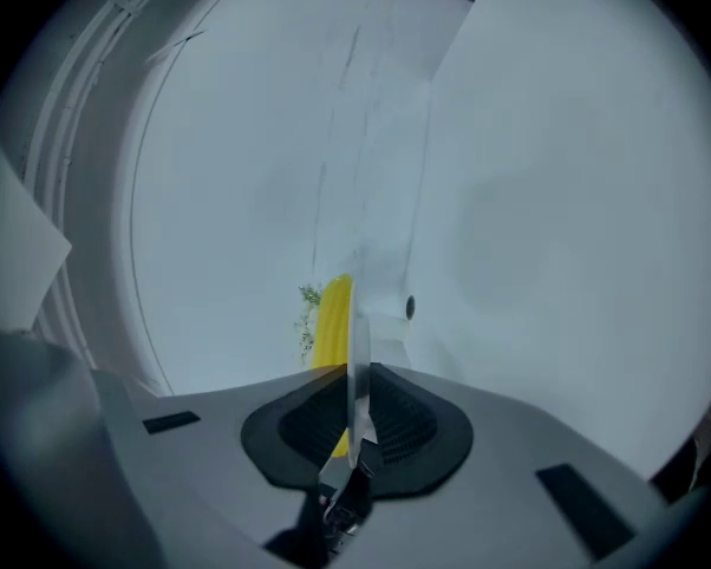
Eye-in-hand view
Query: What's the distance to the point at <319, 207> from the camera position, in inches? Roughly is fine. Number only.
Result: 21
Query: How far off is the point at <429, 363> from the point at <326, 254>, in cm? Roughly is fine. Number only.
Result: 43
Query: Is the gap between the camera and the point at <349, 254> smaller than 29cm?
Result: no
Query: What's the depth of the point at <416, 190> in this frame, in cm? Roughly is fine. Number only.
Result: 51
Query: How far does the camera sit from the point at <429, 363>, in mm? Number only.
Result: 336
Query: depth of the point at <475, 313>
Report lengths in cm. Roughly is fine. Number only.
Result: 22
